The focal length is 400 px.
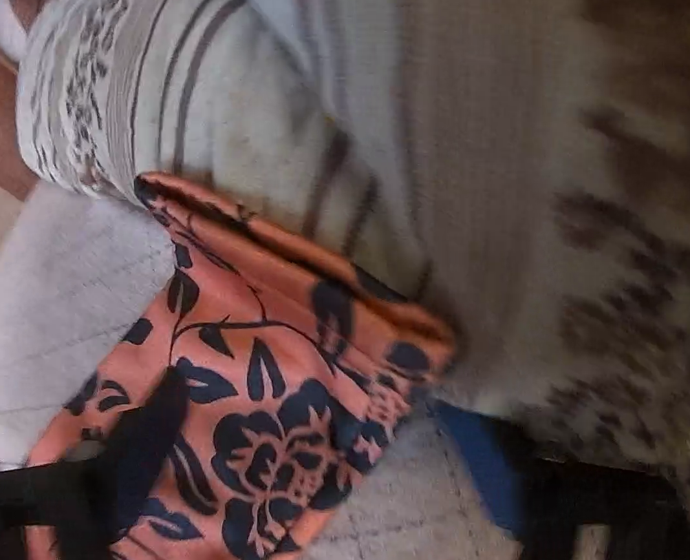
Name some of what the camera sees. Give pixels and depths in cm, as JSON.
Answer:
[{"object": "sleeve cuff", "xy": [266, 376], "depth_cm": 12.8}]

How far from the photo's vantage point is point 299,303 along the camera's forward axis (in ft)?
0.39

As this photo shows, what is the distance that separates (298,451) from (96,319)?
14.6cm

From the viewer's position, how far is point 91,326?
0.634ft

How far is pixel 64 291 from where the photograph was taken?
21.7cm

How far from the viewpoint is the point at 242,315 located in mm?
133

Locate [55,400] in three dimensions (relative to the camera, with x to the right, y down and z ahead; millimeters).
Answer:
(-165, 73, 179)

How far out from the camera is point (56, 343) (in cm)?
19.9

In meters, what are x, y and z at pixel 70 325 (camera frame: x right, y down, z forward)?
(-0.166, 0.030, 0.200)

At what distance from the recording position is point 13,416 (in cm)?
18.9

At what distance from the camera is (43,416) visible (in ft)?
0.58

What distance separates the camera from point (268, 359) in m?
0.13
